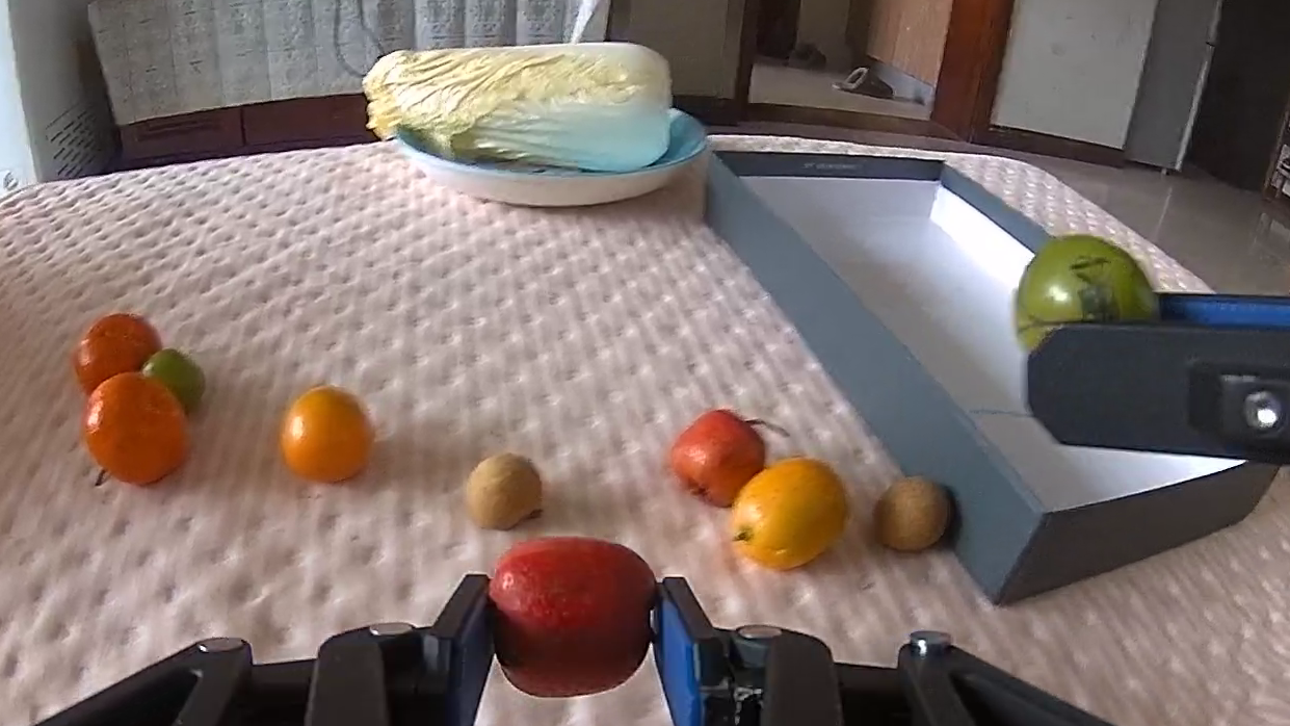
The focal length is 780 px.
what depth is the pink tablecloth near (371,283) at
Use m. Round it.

about 0.37 metres

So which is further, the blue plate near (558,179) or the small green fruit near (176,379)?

the blue plate

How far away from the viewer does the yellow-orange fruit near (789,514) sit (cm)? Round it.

about 22 centimetres

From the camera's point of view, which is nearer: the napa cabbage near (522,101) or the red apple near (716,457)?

the red apple

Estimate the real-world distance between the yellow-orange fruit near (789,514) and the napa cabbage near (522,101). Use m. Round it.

about 0.33 metres

